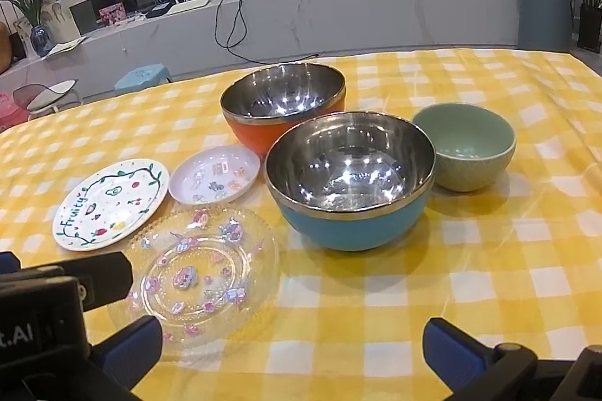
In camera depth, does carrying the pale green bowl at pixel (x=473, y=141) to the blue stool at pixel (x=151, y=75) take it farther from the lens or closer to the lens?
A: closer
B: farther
B
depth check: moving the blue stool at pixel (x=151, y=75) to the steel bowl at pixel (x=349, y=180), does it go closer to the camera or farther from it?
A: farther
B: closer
B
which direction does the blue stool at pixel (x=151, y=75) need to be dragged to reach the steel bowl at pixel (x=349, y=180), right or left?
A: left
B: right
B
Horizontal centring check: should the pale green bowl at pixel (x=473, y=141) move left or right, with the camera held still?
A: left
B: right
A
